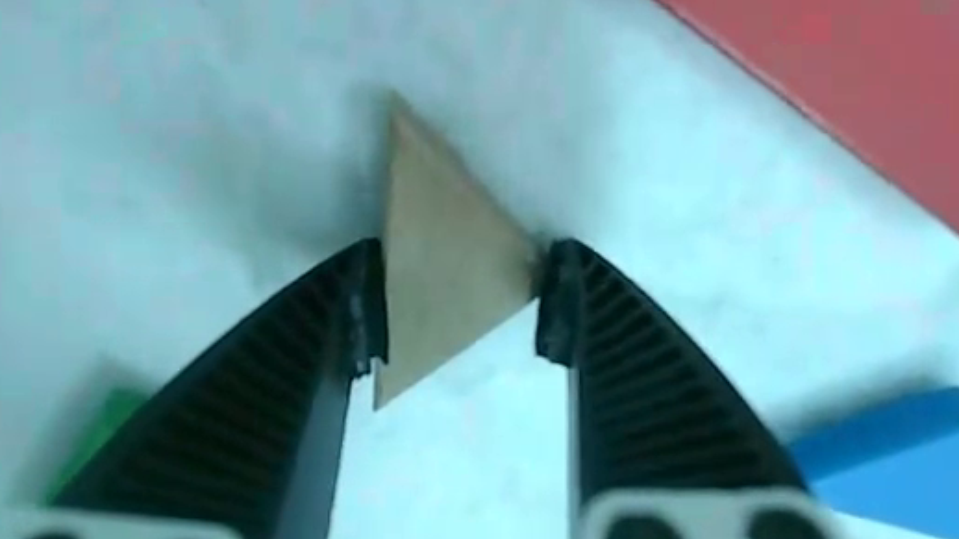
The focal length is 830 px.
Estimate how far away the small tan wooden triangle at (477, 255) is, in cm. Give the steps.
True span ~ 2.2 cm
Edge pixels: (383, 252), (538, 258)
Apparent span = sqrt((538 - 383)**2 + (258 - 252)**2) = 155 px
Distance from the camera = focal length * true span / apparent span = 830 * 2.2 / 155 = 11.8 cm
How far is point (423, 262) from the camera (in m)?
0.117
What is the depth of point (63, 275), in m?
0.126
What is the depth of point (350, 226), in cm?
12.1
